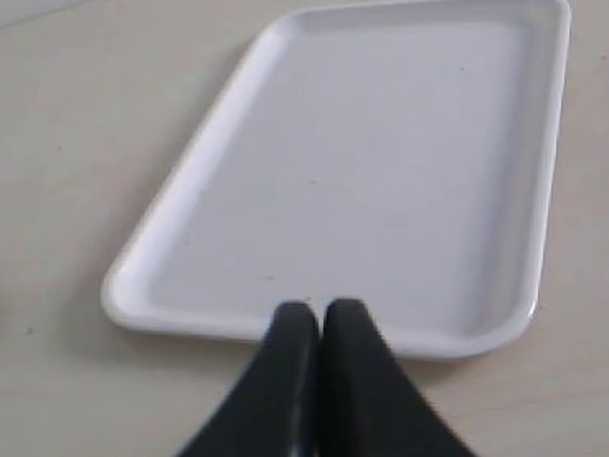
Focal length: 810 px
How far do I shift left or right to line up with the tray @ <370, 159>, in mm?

right 27 mm

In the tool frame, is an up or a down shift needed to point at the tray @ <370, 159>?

down

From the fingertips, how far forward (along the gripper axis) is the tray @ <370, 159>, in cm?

28.3 cm

